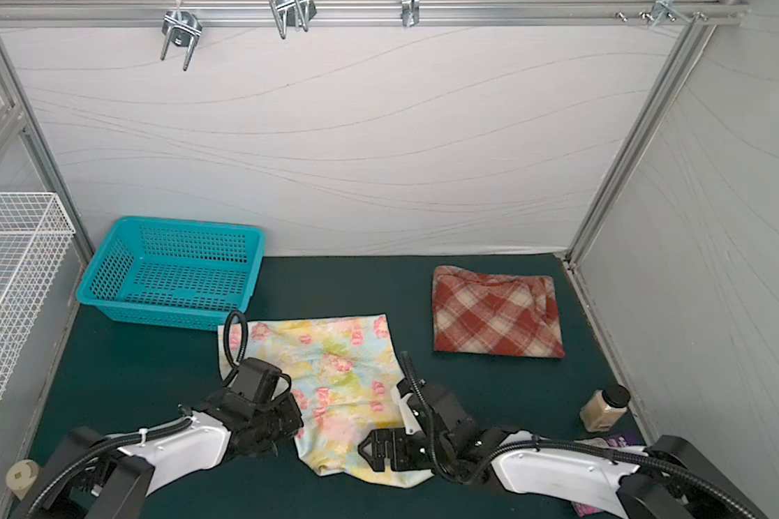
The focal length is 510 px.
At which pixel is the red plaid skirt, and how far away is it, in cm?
(493, 314), 109.9 cm
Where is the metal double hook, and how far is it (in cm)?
(294, 5), 78.9 cm
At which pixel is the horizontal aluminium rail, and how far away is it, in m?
(315, 10), 0.787 m
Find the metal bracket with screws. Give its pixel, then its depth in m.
(664, 7), 0.785 m
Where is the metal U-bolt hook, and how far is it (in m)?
(182, 26), 0.804 m
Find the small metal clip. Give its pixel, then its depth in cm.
(410, 9), 80.1 cm
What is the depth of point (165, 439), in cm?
54.9
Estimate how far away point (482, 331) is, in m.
1.064
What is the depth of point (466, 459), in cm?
66.4
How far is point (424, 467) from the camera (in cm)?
77.1
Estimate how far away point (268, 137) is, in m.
1.024
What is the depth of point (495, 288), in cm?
113.4
